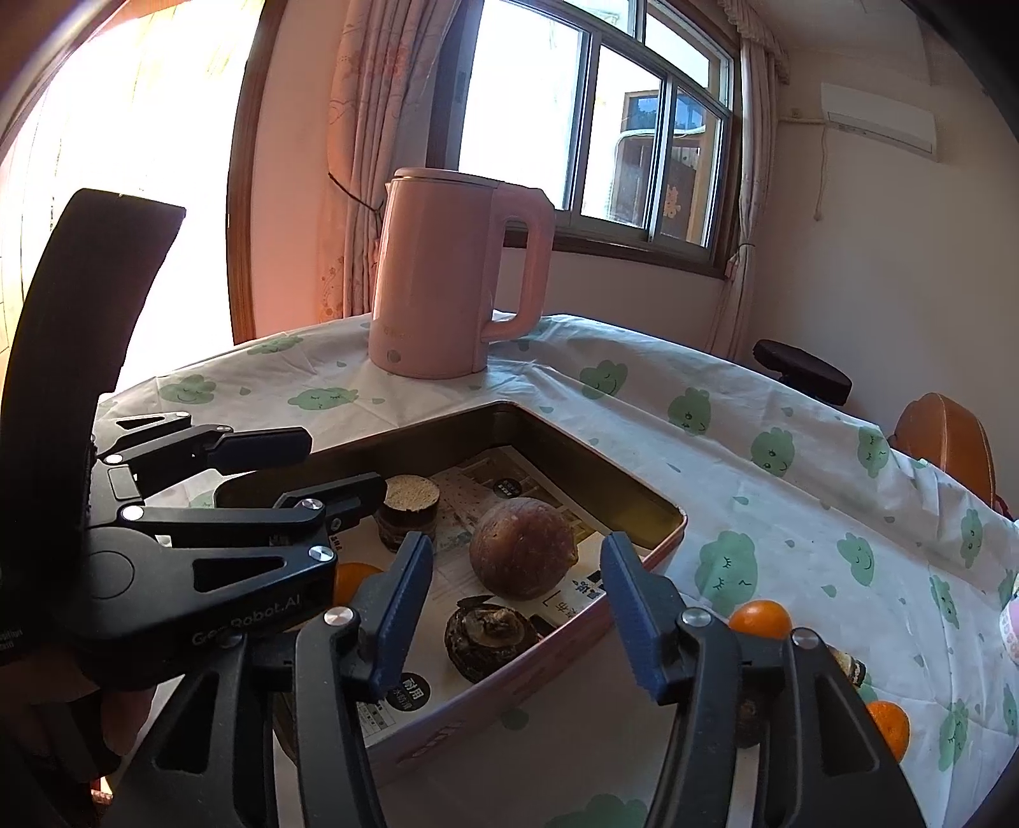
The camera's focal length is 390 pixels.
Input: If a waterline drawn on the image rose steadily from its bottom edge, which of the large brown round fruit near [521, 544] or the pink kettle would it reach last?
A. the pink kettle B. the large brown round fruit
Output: A
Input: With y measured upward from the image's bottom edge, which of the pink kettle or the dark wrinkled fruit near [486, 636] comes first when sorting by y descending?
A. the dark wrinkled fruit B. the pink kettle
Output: B
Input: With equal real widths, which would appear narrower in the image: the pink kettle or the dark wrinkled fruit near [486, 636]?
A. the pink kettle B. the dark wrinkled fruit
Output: A
